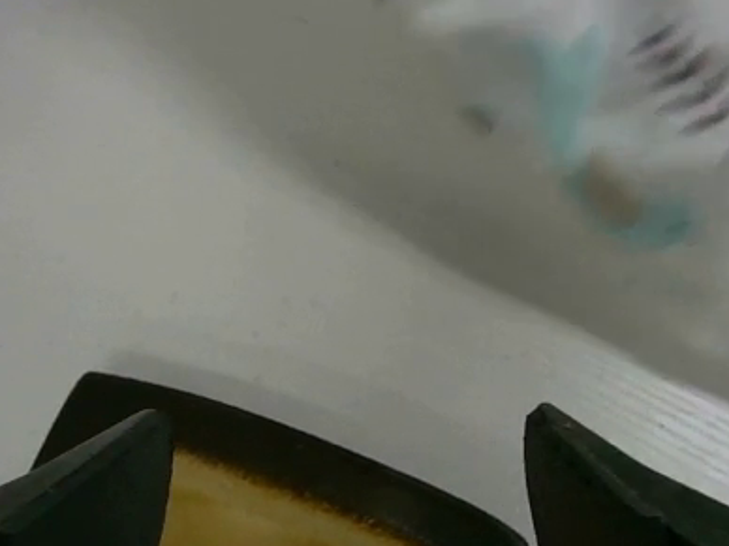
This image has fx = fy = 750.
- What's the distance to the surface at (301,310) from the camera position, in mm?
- 315 mm
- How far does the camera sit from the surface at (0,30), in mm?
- 413 mm
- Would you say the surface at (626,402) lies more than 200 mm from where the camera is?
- yes
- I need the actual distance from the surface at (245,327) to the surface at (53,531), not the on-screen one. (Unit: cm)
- 22.6 cm
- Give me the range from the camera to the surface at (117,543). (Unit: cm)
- 11.5 cm
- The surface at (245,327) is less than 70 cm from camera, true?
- yes
